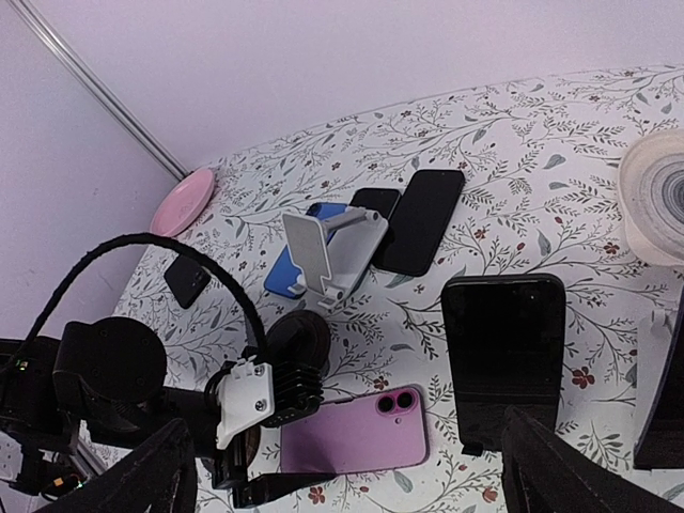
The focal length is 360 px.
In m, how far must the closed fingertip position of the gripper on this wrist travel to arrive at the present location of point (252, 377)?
0.15

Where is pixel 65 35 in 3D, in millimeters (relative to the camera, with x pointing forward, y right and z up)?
(584, -667, 526)

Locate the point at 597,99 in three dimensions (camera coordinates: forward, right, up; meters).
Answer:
(0.378, 0.343, 0.209)

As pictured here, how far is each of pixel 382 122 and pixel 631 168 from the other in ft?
1.30

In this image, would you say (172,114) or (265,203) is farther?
(172,114)

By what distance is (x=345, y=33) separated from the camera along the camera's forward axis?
50.6 cm

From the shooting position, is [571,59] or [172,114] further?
[172,114]

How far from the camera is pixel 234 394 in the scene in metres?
0.23

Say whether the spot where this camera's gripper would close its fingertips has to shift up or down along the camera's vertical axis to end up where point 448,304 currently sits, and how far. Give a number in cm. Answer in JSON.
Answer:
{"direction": "up", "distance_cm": 2.5}

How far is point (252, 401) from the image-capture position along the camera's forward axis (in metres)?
0.22

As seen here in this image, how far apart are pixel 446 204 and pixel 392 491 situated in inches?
11.74

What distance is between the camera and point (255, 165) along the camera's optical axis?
2.364ft

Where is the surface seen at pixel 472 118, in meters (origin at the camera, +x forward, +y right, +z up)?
(0.475, 0.185, 0.196)

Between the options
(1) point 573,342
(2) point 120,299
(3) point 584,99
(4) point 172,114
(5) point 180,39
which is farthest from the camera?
(4) point 172,114

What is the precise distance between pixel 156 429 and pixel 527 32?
626 millimetres

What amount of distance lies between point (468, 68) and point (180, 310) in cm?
60.7

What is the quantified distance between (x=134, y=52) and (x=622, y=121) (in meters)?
0.89

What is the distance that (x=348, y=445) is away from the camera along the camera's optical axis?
29.9 centimetres

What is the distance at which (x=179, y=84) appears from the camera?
0.68m

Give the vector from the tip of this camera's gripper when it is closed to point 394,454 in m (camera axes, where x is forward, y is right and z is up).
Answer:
(0.181, 0.042, -0.117)

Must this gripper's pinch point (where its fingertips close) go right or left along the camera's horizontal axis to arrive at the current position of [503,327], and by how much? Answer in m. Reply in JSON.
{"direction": "right", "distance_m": 0.088}

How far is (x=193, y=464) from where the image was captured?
9.3 cm

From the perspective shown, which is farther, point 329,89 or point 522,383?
point 329,89

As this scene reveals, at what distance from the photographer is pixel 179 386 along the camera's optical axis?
1.488 feet

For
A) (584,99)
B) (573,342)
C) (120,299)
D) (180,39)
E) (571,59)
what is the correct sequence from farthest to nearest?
(120,299)
(180,39)
(571,59)
(584,99)
(573,342)

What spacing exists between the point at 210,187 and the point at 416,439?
63.3cm

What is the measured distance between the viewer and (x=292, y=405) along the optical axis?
0.694 ft
